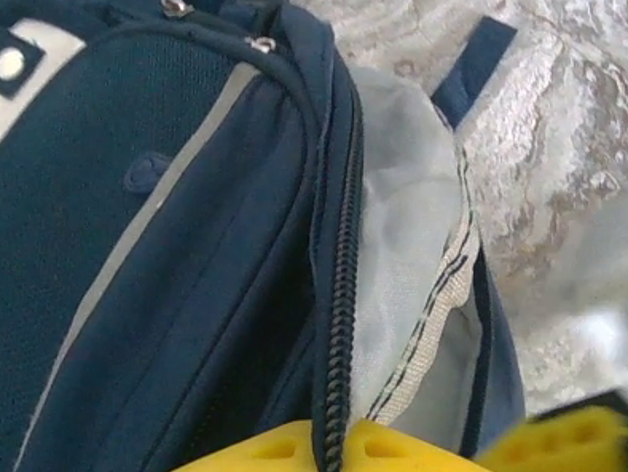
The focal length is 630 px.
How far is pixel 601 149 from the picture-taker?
0.373 m

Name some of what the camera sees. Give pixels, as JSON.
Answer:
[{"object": "backpack", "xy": [101, 284]}]

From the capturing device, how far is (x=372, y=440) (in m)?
0.083

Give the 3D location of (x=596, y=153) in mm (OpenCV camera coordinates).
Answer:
(168, -49, 372)

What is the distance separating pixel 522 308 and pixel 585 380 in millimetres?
48

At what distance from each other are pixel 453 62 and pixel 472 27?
0.029 m

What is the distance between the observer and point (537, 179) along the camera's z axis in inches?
14.27

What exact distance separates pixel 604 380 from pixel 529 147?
13.5 cm

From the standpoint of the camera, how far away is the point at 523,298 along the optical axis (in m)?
0.339

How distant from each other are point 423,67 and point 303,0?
82mm

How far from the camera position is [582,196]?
363 millimetres

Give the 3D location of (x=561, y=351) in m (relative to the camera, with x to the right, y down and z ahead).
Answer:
(0.131, 0.061, 0.333)

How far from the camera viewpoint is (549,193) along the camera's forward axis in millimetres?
361

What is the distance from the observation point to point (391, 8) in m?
0.378

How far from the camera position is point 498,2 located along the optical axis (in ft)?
1.273
